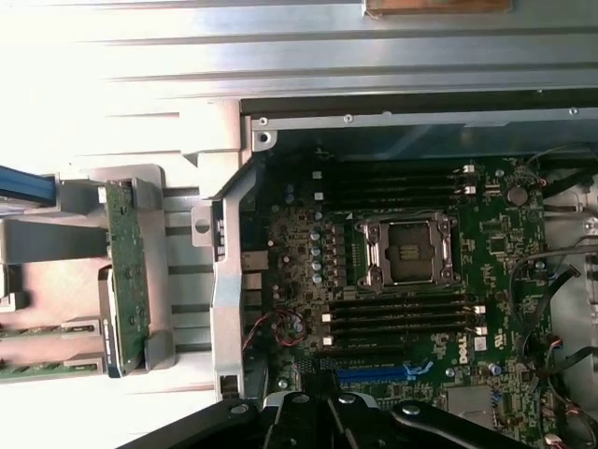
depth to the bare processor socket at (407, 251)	0.36 m
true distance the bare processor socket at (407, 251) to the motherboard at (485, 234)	0.08 m
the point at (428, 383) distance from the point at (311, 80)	0.33 m
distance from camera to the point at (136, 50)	0.39 m
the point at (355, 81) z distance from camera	0.39 m
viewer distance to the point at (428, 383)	0.36 m
